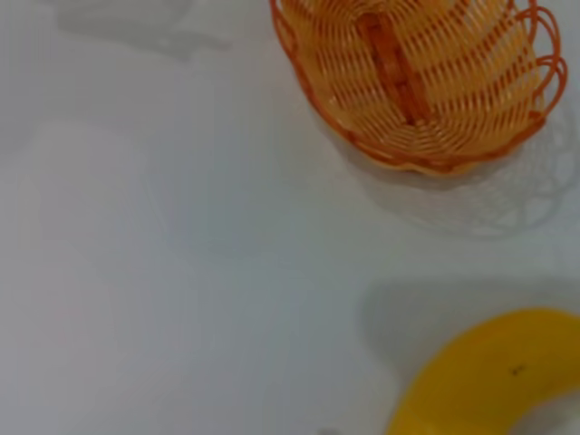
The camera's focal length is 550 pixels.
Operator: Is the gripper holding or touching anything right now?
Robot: Nothing that can be seen
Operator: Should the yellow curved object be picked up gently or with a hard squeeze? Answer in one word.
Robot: Gently
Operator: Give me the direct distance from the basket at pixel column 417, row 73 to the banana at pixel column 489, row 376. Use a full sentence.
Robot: As the crow flies, the basket at pixel column 417, row 73 to the banana at pixel column 489, row 376 is 160 millimeters.
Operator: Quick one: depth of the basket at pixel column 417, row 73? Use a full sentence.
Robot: Looking through the camera, the basket at pixel column 417, row 73 is about 294 millimeters away.
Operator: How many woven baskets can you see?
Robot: There is one woven basket.
